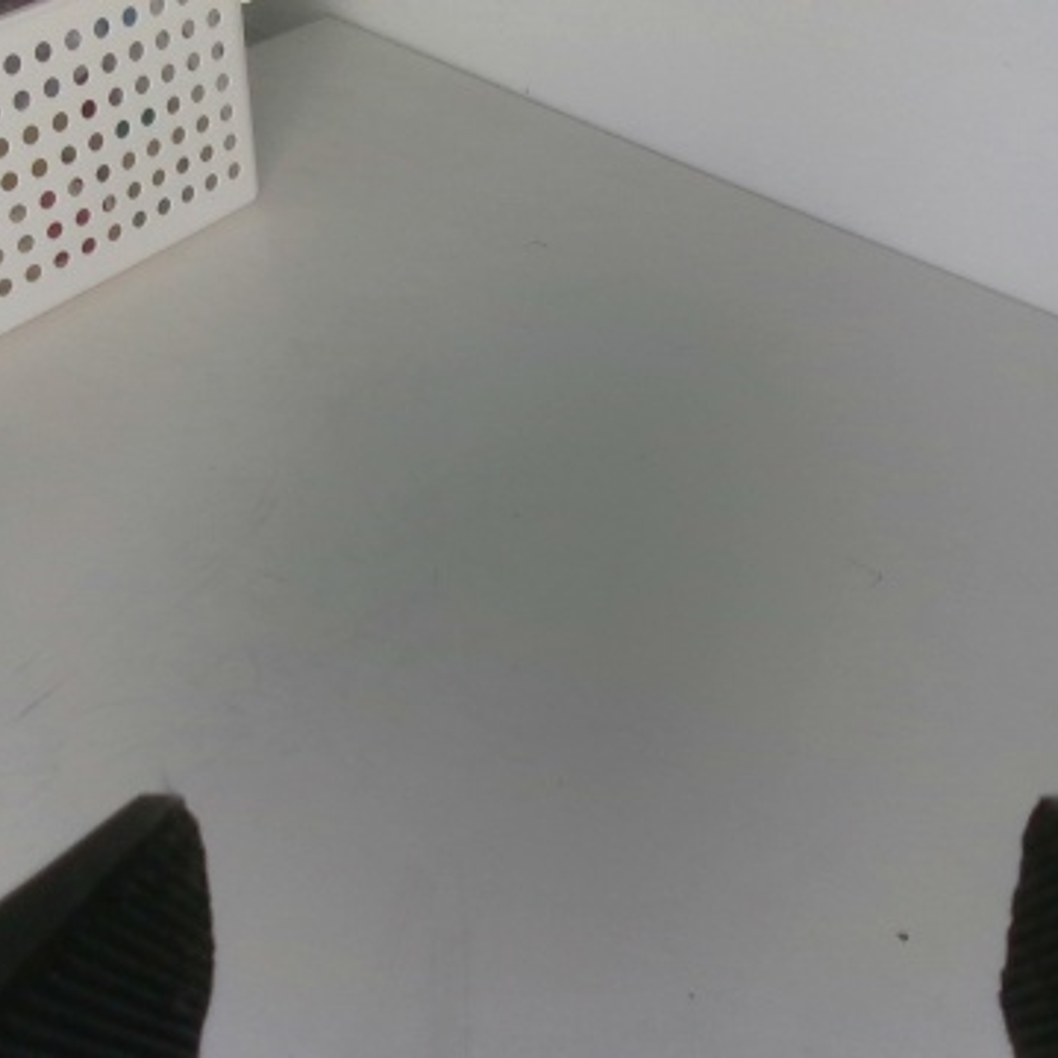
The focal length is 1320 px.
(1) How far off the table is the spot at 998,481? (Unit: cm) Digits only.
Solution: 0.0
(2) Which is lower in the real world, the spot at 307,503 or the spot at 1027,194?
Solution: spot at 307,503
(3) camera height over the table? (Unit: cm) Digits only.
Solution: 36.5
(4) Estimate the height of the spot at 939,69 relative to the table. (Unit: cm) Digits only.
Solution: 10.5
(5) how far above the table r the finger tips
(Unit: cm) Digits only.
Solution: 26.1
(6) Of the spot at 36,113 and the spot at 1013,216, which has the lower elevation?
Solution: spot at 1013,216
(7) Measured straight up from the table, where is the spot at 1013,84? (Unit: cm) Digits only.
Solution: 10.9
